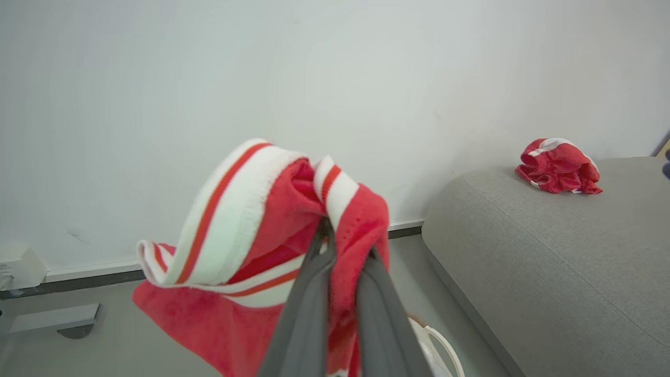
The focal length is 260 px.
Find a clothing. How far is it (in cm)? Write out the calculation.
Position in the image: (557, 169)
Endpoints: (558, 192), (559, 138)
Size in pixels = √((559 - 558)² + (192 - 138)²) = 54 px
Actual size ≈ 11.7 cm
Distance = focal length · actual size / size in pixels = 260 · 11.7 / 54 = 56.3 cm
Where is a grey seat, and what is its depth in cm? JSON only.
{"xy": [550, 259], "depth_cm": 45.0}
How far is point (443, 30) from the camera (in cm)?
55.6
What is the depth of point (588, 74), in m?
0.753
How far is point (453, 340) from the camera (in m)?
0.627
